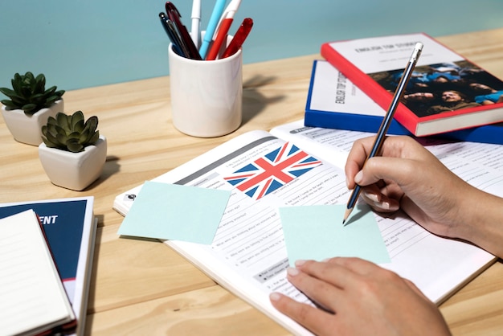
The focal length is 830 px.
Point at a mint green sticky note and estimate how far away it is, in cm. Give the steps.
Location: (175, 213)
Edge pixels: (124, 217), (224, 210)
Size in the image = √((224 − 124)² + (217 − 210)²) = 100 px
Actual size ≈ 8.4 cm
Distance = focal length × actual size / size in the image = 830 × 8.4 / 100 = 69.7 cm
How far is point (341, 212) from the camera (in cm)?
70.7
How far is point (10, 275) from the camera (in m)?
0.617
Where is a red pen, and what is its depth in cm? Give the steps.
Location: (239, 38)
Edge pixels: (222, 58), (251, 18)
Size in the image = √((251 − 222)² + (58 − 18)²) = 49 px
Actual size ≈ 4.6 cm
Distance = focal length × actual size / size in the image = 830 × 4.6 / 49 = 77.9 cm
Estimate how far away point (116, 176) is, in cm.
77.0
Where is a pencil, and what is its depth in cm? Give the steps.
Location: (386, 123)
Edge pixels: (342, 224), (419, 43)
Size in the image = √((419 − 342)² + (224 − 43)²) = 197 px
Actual size ≈ 16.5 cm
Distance = focal length × actual size / size in the image = 830 × 16.5 / 197 = 69.5 cm
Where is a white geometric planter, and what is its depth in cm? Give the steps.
Location: (74, 165)
Edge pixels: (43, 168), (105, 160)
Size in the image = √((105 − 43)² + (168 − 160)²) = 63 px
Actual size ≈ 5.5 cm
Distance = focal length × actual size / size in the image = 830 × 5.5 / 63 = 72.5 cm
